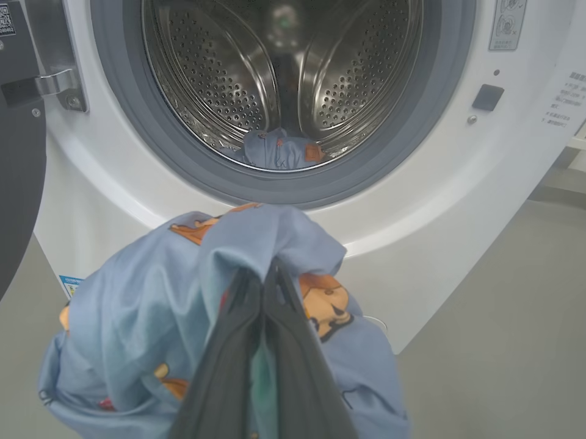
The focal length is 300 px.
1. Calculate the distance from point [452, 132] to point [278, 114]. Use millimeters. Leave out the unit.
373
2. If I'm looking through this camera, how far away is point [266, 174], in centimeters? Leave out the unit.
37.3
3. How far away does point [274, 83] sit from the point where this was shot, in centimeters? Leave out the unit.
55.9
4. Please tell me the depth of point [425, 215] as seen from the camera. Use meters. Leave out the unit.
0.350
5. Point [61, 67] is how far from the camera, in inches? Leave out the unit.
9.5
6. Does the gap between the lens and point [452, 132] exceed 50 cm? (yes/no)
No
